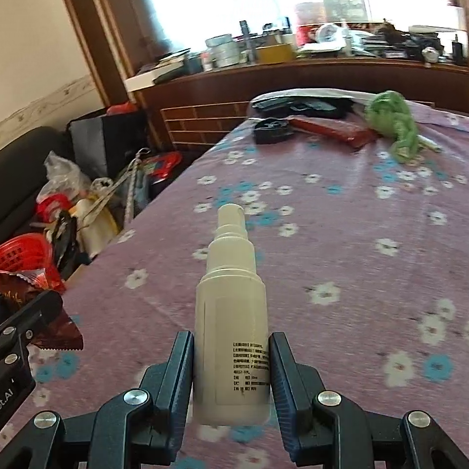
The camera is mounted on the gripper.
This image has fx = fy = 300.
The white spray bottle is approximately 27 millimeters in width.
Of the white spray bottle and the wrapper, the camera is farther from the wrapper.
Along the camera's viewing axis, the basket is 378 millimeters out.
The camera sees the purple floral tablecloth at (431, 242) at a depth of 238 millimeters.
